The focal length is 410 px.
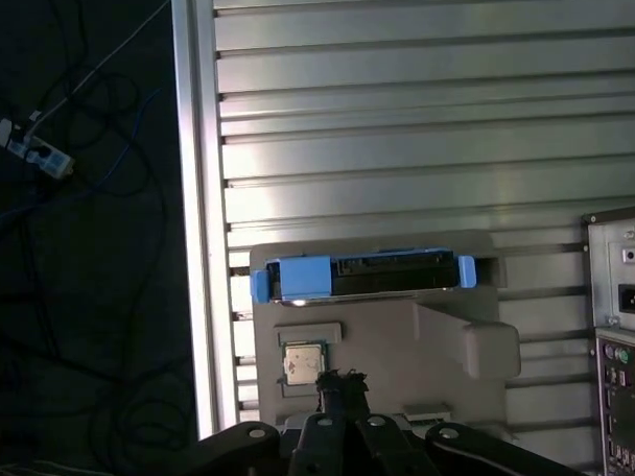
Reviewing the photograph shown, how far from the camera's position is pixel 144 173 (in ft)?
3.873

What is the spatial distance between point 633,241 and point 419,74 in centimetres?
23.0

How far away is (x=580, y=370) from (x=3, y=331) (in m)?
1.363

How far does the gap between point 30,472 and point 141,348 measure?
464mm

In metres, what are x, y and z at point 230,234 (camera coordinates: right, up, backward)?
(-0.078, 0.003, -0.368)

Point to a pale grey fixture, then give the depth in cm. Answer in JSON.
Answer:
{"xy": [396, 333], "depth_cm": 36.1}

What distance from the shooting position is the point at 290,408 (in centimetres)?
35.2

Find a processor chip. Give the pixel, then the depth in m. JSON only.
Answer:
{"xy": [304, 361], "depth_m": 0.345}

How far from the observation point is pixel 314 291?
0.210 meters

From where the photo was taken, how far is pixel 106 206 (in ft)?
3.836

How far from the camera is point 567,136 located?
383mm

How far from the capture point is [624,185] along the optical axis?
38.2 cm

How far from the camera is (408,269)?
8.54 inches

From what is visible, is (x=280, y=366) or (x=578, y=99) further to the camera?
(x=578, y=99)

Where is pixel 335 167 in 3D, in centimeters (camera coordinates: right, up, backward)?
(1.6, 6.3, -37.4)

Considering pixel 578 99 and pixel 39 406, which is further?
pixel 39 406

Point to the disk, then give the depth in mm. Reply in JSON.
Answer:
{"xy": [380, 277], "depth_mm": 216}

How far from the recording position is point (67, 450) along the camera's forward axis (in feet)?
3.728

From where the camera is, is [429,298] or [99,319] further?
[99,319]

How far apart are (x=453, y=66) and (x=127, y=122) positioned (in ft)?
3.492
